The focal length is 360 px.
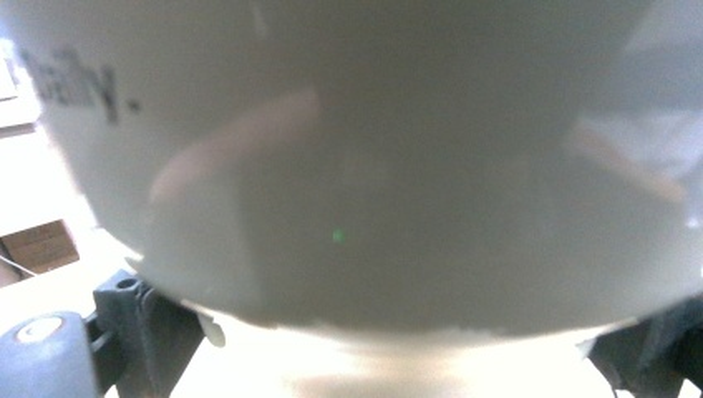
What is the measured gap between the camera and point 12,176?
1209mm

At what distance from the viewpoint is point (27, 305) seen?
0.339m

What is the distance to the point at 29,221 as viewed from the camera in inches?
50.30

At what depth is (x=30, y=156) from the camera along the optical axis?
121.9 centimetres

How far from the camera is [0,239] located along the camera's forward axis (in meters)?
1.486

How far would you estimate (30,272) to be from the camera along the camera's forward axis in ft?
5.073

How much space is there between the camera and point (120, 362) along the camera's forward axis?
0.076 m

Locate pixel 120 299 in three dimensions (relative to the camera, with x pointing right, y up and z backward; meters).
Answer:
(-0.048, -0.021, -0.073)

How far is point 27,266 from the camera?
5.169ft

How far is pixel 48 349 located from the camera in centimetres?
6.4
